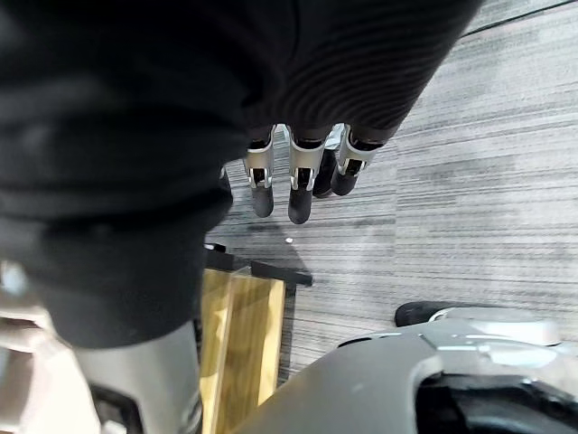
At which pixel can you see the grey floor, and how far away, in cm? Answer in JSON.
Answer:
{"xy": [488, 181], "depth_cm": 50.7}

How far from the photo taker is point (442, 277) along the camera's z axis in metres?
0.51

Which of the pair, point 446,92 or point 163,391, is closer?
point 163,391

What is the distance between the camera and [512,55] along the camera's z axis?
1.744 ft

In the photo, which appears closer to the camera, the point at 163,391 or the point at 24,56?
the point at 24,56

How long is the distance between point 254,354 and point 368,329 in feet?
0.76

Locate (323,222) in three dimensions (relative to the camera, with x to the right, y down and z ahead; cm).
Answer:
(10.1, -1.4, 64.5)

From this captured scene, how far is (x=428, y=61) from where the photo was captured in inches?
2.51

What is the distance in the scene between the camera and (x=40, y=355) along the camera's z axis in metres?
0.24

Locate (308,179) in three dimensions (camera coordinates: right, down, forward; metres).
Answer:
(0.016, -0.030, 0.164)

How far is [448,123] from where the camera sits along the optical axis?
56.3 cm

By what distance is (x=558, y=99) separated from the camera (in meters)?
0.48

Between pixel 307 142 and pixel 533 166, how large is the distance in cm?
56.6

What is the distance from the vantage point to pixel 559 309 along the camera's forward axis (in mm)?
421

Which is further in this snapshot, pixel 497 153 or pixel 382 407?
pixel 497 153

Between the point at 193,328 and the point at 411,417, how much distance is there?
54 millimetres

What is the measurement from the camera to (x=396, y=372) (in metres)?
0.09

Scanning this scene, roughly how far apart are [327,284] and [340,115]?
0.56m
